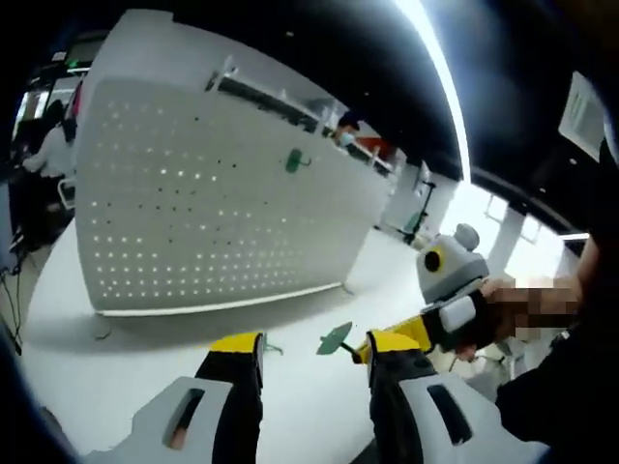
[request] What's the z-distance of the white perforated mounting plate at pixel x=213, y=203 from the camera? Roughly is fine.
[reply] 28 centimetres.
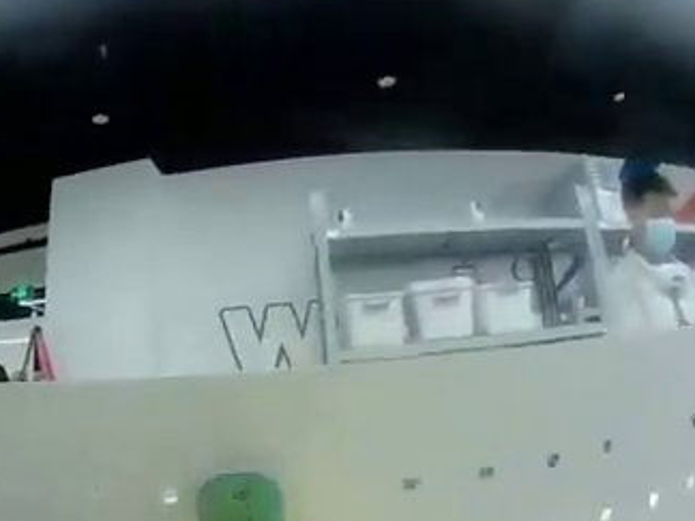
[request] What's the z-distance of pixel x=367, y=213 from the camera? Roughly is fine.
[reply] 285 centimetres.
